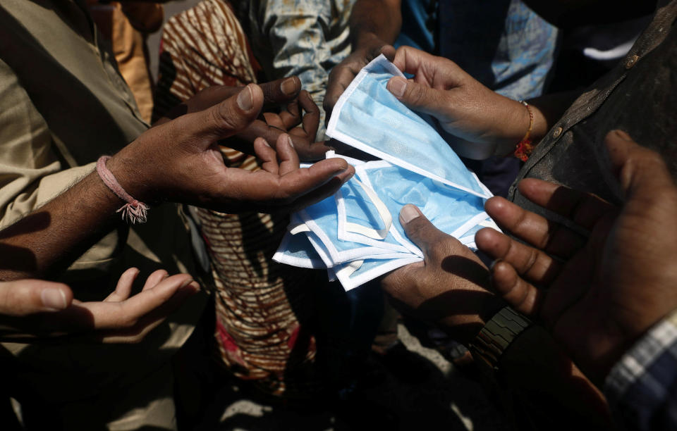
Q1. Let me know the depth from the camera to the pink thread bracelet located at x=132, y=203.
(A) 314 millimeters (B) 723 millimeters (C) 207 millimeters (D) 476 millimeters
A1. (A)

